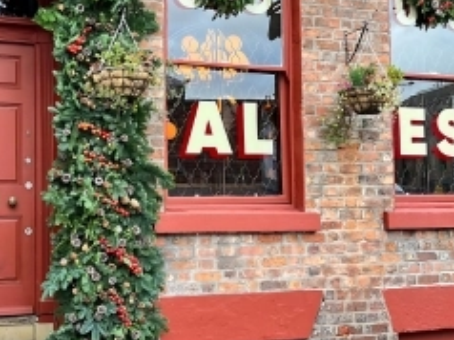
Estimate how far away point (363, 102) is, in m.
5.56
